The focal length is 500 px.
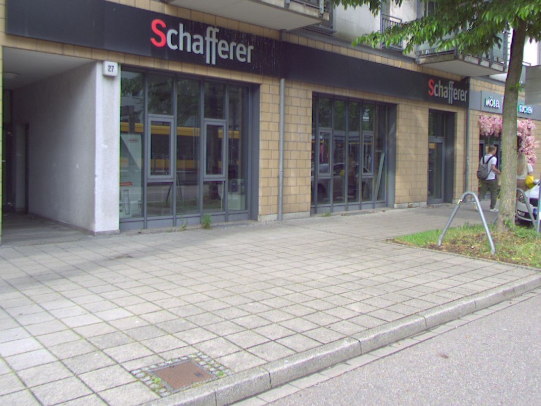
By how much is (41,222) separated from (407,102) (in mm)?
10332

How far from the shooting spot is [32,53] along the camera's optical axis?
8023 millimetres

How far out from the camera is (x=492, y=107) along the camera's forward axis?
18223 millimetres

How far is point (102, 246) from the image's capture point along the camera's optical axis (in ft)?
25.7

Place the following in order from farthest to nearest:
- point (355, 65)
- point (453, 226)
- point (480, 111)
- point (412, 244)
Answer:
point (480, 111), point (355, 65), point (453, 226), point (412, 244)

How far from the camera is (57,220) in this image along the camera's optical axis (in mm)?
10020

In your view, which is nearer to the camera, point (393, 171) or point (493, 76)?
point (393, 171)

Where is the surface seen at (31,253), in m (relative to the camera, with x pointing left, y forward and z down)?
(3.43, 7.15, 0.70)

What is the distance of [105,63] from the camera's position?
847 centimetres

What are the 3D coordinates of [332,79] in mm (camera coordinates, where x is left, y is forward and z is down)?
(-1499, 12144, -2900)

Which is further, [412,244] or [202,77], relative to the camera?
[202,77]

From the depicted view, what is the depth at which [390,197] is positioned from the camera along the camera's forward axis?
49.1 ft

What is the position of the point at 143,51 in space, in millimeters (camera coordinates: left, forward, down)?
(2280, 8793, -2618)

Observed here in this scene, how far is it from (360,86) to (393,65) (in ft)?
5.23

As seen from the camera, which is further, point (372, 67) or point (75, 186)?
point (372, 67)

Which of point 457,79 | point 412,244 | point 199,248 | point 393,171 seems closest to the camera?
point 199,248

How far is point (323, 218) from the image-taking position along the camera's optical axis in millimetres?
11867

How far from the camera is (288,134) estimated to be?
11.6m

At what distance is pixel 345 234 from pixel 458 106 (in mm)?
9377

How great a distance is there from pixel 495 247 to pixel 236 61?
5.88 m

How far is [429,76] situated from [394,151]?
8.65 feet

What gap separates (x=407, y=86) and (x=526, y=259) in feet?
25.9

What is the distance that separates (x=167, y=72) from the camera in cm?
974
